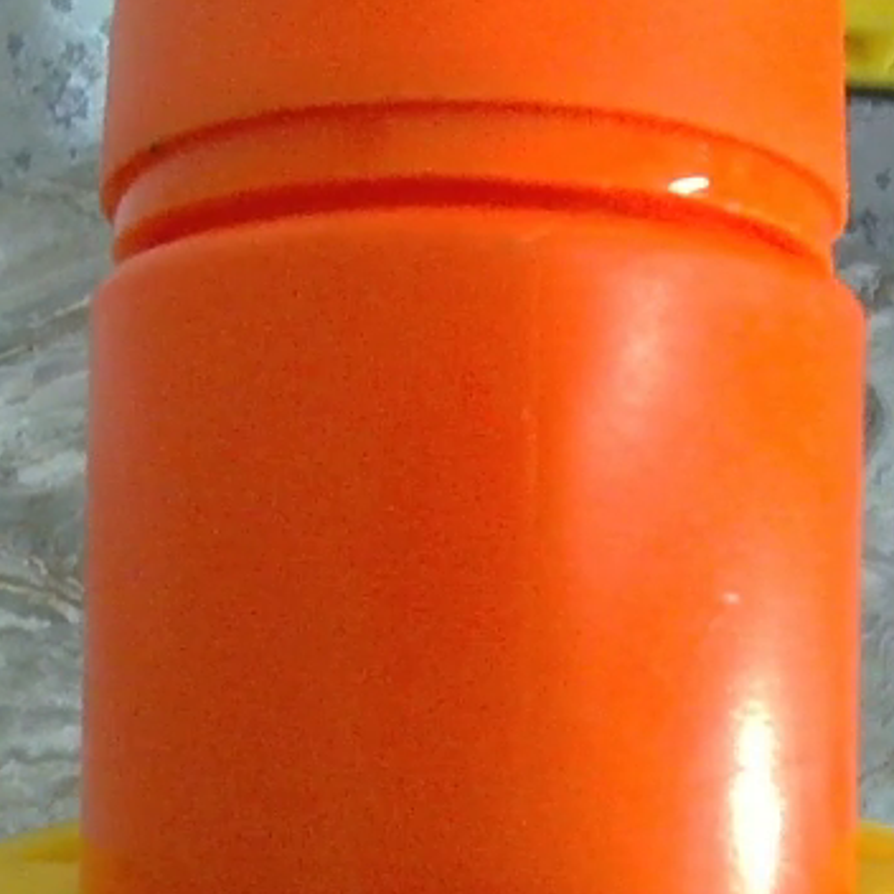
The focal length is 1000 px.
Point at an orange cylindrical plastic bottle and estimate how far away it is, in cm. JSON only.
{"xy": [476, 636], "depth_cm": 5.2}
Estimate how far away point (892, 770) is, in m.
0.380
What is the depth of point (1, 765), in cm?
31.9
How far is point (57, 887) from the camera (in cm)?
7.0
